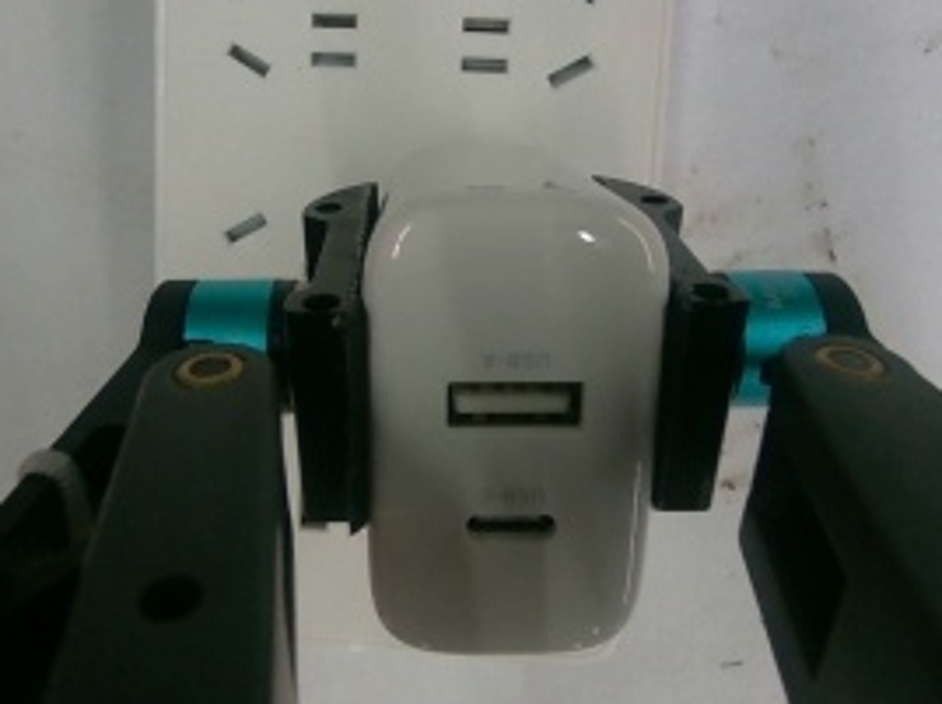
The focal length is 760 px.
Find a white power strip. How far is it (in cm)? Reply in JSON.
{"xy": [411, 8], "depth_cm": 12.5}
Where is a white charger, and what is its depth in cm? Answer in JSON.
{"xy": [520, 271], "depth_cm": 8.5}
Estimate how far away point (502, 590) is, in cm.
9.6
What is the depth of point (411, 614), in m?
0.098
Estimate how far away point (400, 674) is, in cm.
17.0
